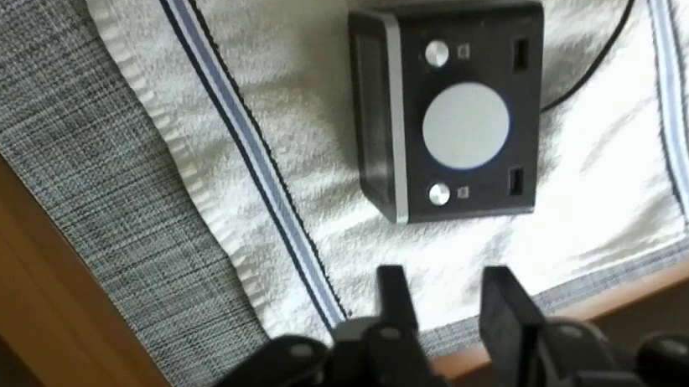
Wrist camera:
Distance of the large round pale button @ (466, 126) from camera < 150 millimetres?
no

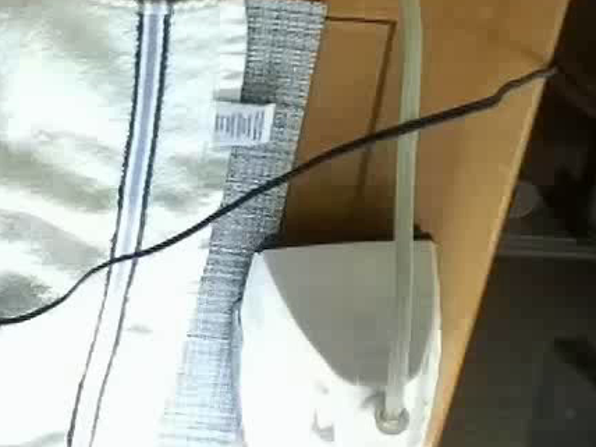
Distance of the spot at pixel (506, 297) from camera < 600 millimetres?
no

